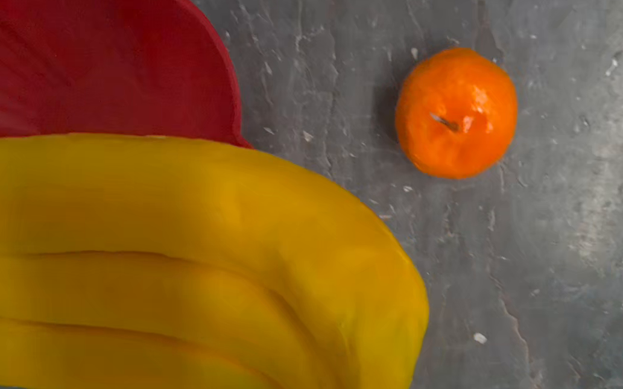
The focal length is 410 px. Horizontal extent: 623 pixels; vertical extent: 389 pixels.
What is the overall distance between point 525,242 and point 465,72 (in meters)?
0.11

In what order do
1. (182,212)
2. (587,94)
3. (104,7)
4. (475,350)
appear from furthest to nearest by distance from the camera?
(475,350), (104,7), (587,94), (182,212)

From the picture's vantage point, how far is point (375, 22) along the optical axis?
23.0 centimetres

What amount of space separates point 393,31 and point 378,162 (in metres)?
0.07

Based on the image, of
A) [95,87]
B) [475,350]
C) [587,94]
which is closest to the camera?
[587,94]

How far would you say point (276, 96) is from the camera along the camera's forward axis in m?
0.25

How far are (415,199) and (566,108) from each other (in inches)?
3.72

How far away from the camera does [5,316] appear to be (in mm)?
171

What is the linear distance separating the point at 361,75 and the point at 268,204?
13.9 centimetres

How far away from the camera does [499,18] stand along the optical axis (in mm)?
212

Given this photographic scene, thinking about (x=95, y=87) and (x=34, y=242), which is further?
(x=95, y=87)

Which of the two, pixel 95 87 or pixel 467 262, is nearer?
pixel 467 262

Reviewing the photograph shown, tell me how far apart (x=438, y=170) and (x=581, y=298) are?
5.02 inches

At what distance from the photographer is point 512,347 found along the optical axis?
0.806 feet

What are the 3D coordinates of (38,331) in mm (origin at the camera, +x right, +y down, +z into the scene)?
(-108, 52, 173)

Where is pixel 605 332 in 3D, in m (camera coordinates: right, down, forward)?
(0.187, 0.081, 0.227)

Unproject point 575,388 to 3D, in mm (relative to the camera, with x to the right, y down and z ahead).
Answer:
(178, 122, 240)

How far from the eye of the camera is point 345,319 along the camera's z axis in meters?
0.09

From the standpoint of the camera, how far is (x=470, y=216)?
0.24 m

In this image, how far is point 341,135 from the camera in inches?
9.75

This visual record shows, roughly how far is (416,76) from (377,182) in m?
0.07

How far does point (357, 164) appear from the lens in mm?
249
